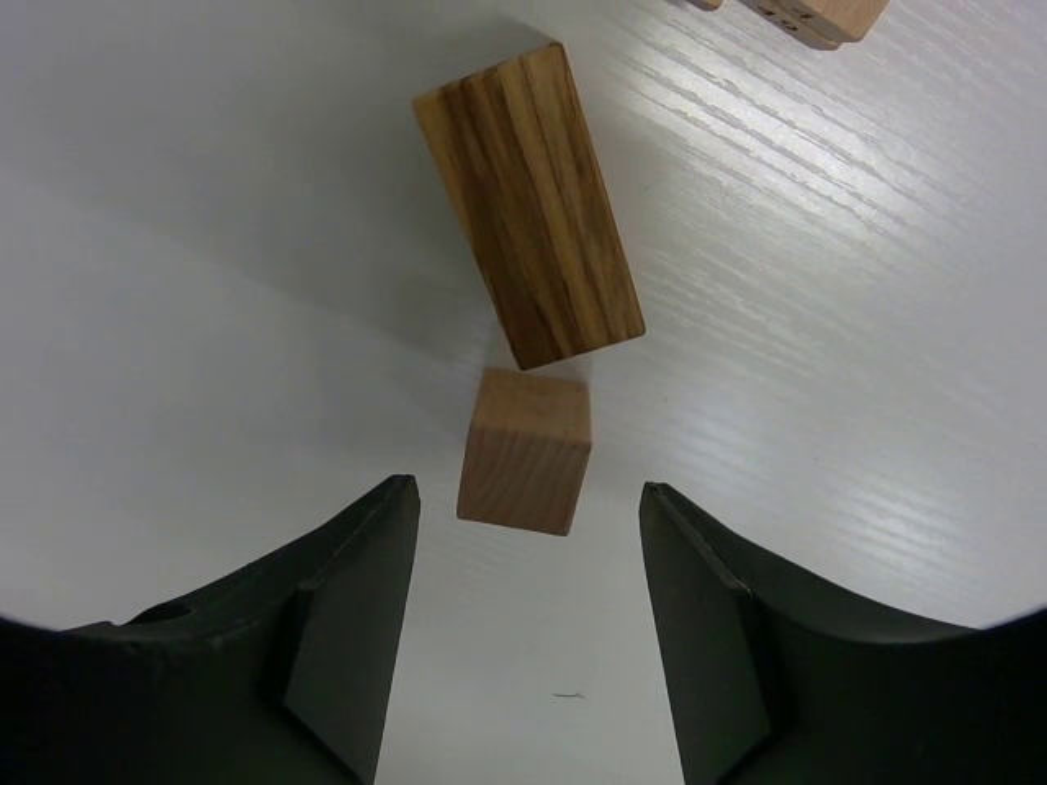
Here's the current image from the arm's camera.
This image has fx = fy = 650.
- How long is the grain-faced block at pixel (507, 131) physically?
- close to 5.8 cm
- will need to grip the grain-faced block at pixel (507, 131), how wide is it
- Best guess: 2.9 cm.
